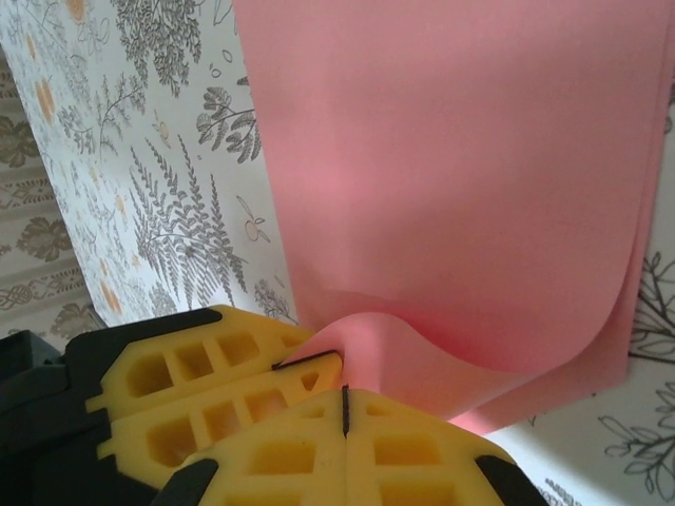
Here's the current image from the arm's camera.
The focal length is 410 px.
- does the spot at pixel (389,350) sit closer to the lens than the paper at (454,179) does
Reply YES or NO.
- NO
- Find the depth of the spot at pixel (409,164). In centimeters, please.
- 8.8 cm
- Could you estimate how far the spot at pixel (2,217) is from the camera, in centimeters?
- 56.7 cm
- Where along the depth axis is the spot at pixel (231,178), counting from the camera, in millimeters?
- 149 mm
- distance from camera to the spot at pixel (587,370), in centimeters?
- 7.2 cm
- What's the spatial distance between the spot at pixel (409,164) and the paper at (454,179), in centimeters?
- 1.1 cm
